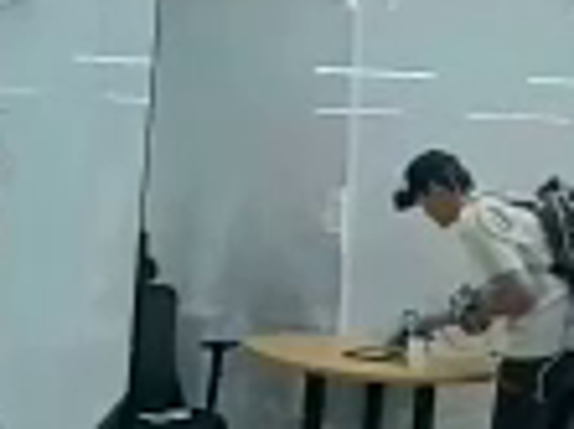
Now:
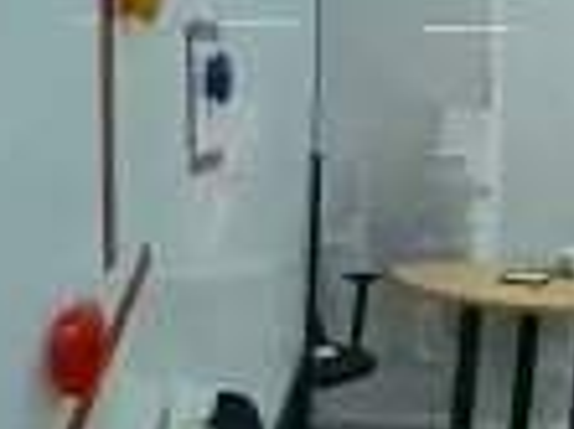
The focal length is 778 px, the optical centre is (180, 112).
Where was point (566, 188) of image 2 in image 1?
[406, 266]
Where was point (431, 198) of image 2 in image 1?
[287, 272]
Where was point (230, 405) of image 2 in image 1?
out of view
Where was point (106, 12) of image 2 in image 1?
out of view
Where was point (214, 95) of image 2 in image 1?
out of view
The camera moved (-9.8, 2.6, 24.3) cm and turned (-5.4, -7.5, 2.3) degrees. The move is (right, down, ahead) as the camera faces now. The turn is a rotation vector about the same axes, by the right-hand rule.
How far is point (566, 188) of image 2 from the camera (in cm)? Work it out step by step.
Same point in image 1: (406, 266)
Lens distortion: too large to triangulate
Estimated depth: about 314.6 cm
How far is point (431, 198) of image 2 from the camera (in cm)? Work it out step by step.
Same point in image 1: (287, 272)
Lens distortion: too large to triangulate
Estimated depth: about 328.6 cm
